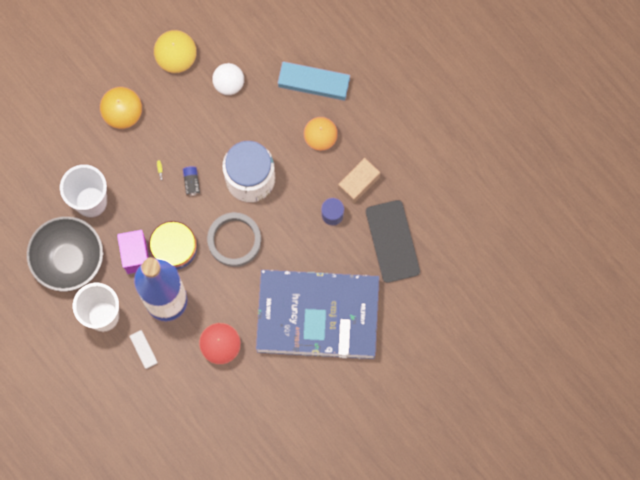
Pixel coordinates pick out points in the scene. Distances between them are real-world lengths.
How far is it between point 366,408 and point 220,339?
28.9cm

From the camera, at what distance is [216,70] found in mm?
3165

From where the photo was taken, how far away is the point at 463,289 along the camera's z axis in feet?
10.237

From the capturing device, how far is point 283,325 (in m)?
3.069

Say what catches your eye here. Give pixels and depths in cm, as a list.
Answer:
- phone (392, 241): 313.1 cm
- cup (97, 307): 310.9 cm

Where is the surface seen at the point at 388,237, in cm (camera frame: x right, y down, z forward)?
(12.4, -0.5, 313.3)

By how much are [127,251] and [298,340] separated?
343 mm

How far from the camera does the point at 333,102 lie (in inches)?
125.87

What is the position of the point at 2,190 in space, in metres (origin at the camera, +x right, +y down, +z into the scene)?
(-0.581, -0.091, 3.160)

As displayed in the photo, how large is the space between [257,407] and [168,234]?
1.146ft

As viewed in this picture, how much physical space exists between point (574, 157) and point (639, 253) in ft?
0.697

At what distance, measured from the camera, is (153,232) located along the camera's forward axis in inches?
122.41

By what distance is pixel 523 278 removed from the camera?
123.02 inches

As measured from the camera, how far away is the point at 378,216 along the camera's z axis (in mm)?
3141

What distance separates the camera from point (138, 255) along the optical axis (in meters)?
3.067
